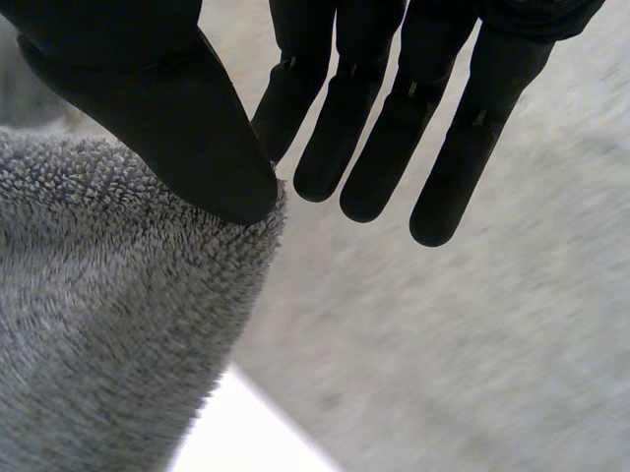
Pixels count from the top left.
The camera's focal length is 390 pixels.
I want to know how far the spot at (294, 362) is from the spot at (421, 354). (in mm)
192 millimeters
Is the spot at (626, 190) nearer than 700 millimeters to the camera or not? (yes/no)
yes
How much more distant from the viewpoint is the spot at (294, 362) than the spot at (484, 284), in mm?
79 millimeters
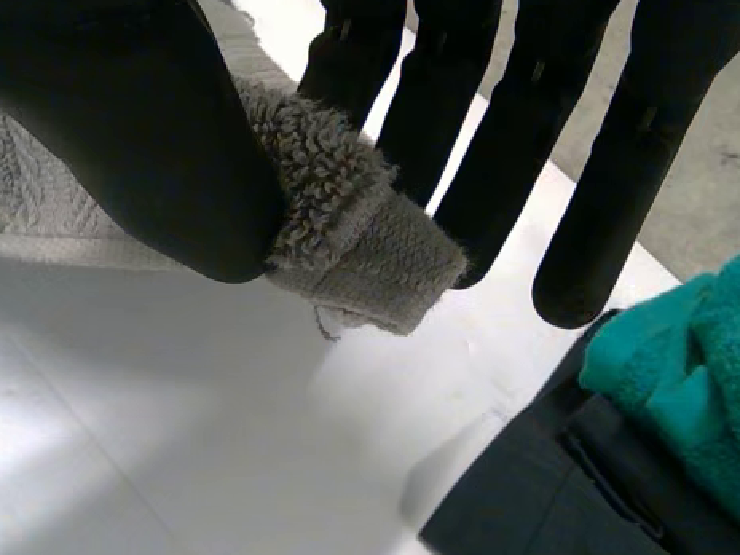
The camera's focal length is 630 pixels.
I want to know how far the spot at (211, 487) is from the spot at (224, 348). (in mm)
54 millimeters
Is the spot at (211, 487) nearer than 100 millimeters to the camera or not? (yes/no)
no
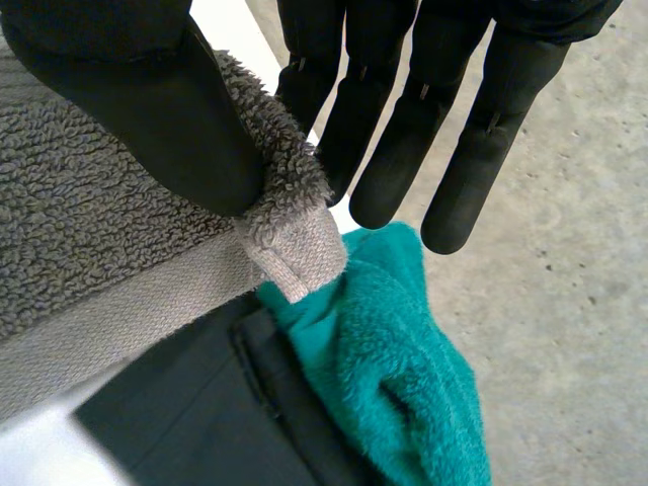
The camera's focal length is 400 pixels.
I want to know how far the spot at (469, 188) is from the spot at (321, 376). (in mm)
119 millimeters
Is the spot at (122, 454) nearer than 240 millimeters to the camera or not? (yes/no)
yes
